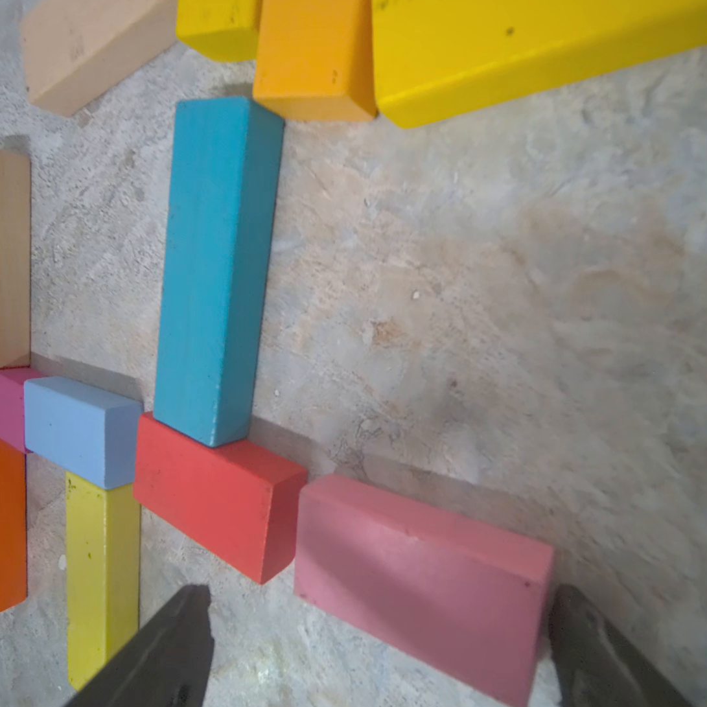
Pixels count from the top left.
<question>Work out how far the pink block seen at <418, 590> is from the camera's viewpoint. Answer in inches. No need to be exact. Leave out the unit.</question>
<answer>4</answer>
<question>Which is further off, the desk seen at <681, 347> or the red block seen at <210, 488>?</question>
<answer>red block</answer>
